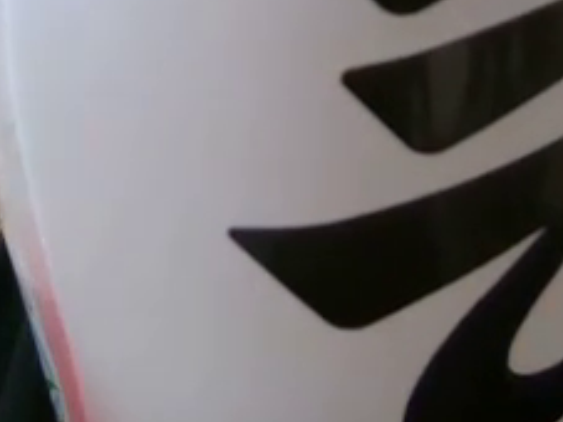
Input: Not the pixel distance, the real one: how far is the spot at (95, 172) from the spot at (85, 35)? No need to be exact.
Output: 0.01 metres.
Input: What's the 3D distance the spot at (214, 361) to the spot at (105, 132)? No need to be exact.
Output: 0.02 metres.
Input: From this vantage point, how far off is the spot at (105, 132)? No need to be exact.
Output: 0.06 metres.
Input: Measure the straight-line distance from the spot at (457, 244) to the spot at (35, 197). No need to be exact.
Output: 0.03 metres.
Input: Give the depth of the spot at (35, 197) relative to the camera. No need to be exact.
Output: 0.06 metres.
